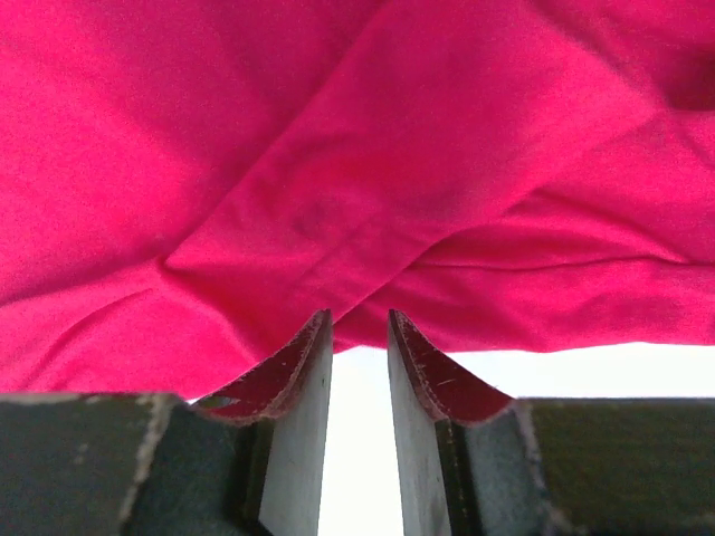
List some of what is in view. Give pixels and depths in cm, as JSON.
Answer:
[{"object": "red cloth", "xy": [335, 145], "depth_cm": 14.6}]

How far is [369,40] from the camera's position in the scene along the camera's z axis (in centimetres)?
12.4

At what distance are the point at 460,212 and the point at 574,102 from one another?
4.6 centimetres

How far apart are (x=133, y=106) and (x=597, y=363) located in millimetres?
202

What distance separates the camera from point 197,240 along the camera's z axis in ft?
0.593

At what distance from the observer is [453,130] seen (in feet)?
0.426

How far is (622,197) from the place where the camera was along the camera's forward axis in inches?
4.85

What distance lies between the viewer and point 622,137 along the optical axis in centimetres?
11.5

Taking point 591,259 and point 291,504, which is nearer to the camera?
point 291,504

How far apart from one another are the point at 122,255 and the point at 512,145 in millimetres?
188

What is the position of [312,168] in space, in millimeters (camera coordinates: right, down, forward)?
(-18, -36, 154)

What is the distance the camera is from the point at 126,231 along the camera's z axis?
20.5 centimetres

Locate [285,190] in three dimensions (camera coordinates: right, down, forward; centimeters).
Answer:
(-2.9, -3.0, 16.2)

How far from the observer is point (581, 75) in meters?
0.109

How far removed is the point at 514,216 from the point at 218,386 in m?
0.191

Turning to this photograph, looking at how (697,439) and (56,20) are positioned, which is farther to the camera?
(56,20)

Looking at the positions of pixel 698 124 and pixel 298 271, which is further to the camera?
pixel 298 271

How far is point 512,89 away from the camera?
117 millimetres
